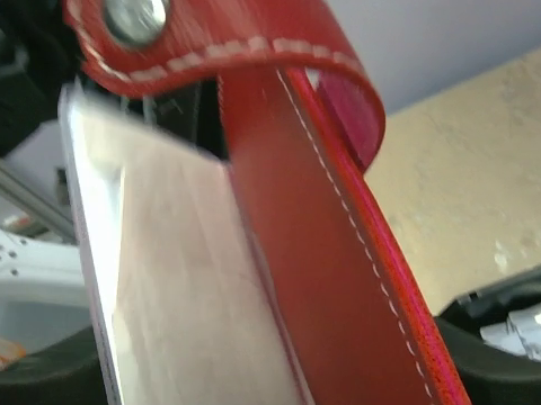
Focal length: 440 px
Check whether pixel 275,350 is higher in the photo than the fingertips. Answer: No.
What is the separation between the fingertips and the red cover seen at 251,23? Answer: That's about 9.3 centimeters.
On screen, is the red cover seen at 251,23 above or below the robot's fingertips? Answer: In the photo, the red cover seen at 251,23 is above the robot's fingertips.
